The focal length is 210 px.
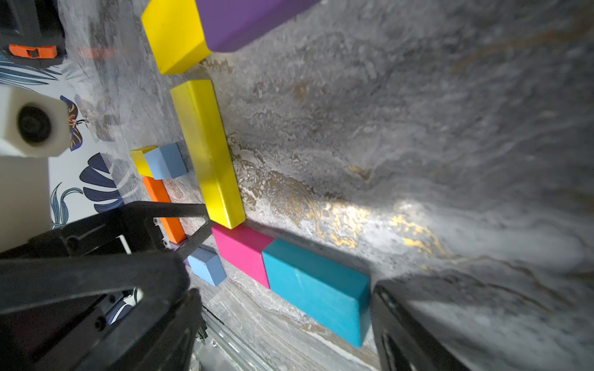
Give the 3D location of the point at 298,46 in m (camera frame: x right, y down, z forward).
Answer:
(0.004, -0.049, 0.081)

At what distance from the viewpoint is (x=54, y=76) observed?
0.566 meters

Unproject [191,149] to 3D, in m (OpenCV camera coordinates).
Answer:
(-0.065, -0.020, 0.140)

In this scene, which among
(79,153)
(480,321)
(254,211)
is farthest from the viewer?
(79,153)

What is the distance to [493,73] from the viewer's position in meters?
0.050

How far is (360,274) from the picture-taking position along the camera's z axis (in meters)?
0.098

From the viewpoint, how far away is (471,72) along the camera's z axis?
0.053 metres

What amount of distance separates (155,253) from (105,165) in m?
0.731

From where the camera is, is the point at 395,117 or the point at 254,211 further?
the point at 254,211

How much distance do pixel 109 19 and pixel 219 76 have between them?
0.180 m

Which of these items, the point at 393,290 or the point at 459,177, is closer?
the point at 459,177

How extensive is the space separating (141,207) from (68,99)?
0.688m

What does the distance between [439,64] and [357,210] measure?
2.09 inches

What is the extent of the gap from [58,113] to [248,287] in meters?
0.192

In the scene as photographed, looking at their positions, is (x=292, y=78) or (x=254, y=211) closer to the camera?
(x=292, y=78)

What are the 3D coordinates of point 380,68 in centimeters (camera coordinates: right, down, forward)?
(2.9, -3.3, 6.5)

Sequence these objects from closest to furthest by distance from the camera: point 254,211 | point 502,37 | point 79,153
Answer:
point 502,37 → point 254,211 → point 79,153

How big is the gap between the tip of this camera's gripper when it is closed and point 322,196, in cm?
4.7

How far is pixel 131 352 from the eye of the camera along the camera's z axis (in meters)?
0.061

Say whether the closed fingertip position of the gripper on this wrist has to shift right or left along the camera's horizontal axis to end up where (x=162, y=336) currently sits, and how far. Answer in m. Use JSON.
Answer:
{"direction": "left", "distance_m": 0.041}

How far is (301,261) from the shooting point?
0.112 metres

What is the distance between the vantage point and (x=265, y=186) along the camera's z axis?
12.5cm

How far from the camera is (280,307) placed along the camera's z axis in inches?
6.69

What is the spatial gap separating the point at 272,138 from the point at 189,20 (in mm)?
62

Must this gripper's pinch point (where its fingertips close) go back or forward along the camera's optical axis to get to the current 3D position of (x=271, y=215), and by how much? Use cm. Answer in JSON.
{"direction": "forward", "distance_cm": 3.6}

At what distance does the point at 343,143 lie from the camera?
8.2 centimetres

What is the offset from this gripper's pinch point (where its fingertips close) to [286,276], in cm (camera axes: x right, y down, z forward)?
(-0.2, -0.1, 2.0)
